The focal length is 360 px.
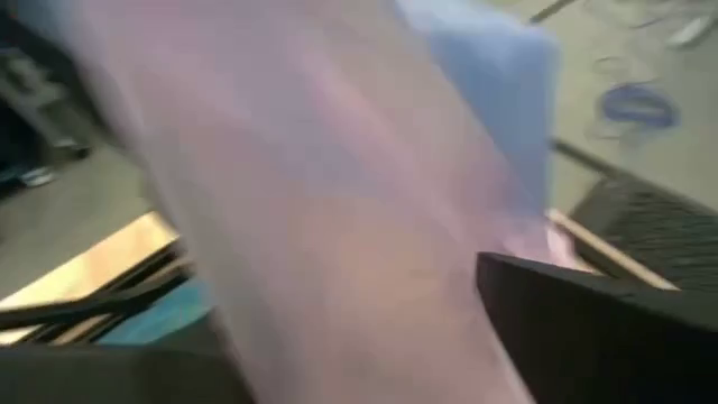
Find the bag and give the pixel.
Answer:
(338, 202)

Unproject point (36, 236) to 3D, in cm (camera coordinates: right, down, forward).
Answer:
(-155.2, 15.6, 171.6)

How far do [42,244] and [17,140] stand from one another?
0.746 metres

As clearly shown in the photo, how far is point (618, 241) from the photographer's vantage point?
2.242 feet

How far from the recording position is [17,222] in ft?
5.880

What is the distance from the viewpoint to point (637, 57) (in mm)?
1890

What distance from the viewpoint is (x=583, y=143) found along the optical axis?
1598 mm

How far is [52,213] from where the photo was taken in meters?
1.795

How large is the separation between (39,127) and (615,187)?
98.22 inches

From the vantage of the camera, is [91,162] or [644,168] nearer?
[644,168]

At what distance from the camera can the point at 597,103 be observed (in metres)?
1.731

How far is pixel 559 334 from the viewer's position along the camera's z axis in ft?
0.218

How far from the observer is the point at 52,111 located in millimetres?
2213

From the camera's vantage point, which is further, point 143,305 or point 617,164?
point 617,164

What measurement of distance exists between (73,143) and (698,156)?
3.019m

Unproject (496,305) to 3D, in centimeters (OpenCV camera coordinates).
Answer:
(3.5, 2.6, 9.2)

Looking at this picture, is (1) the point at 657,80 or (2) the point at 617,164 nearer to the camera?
(2) the point at 617,164

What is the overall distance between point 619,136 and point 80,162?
2751 mm
